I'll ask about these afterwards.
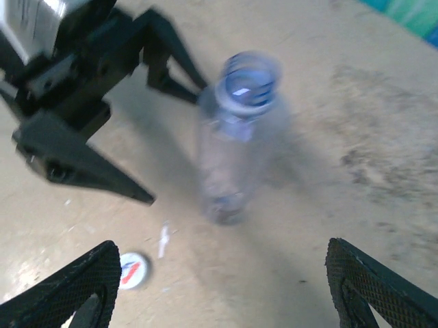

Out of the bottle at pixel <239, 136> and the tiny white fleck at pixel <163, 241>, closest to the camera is the bottle.
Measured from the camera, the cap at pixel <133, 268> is 24.7 centimeters away.
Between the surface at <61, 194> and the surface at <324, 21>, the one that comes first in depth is the surface at <61, 194>.
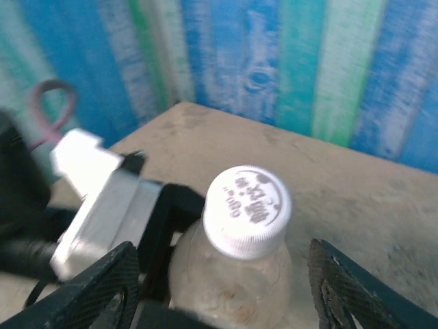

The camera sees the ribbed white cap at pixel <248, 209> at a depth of 8.8 centimeters.
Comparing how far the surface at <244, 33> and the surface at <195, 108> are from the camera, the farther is the surface at <195, 108>.
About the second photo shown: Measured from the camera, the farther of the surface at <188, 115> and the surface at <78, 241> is the surface at <188, 115>.
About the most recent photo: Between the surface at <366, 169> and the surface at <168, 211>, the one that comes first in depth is the surface at <168, 211>.
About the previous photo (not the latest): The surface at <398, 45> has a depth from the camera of 46.3 centimeters.
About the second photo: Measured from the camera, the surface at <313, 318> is 34.5 centimeters away.
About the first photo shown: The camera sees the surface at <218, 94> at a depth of 14.8 centimeters.
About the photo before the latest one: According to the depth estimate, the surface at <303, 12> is 49.0 centimeters from the camera.
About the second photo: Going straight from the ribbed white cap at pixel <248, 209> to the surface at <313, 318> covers 33.7 centimeters.
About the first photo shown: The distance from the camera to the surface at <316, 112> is 37.0 centimeters.
